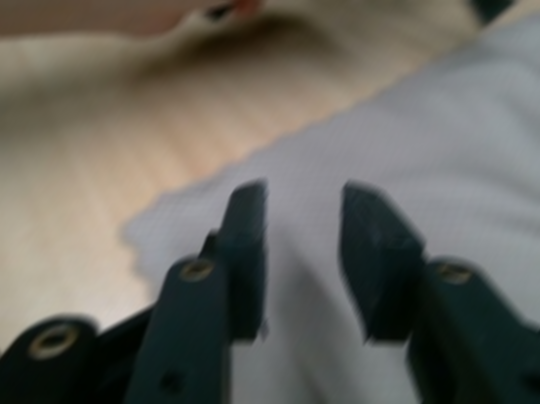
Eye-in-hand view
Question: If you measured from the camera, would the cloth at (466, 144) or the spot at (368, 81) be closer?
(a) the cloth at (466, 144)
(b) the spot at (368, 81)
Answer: a

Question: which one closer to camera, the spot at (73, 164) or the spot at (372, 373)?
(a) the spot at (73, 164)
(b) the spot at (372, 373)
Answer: b

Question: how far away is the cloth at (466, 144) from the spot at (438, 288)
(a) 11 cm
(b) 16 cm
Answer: a

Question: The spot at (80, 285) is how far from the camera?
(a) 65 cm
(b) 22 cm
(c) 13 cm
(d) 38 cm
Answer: c

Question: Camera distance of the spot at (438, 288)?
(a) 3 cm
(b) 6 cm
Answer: b

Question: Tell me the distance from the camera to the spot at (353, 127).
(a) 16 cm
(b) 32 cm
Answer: a

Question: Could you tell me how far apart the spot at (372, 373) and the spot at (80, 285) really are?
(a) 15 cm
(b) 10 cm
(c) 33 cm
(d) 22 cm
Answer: b

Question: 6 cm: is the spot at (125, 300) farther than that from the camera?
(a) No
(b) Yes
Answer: b

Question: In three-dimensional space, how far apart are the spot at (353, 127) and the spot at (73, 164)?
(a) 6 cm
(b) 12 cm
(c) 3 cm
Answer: b

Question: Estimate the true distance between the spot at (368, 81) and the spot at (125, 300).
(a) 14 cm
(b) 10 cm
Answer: a

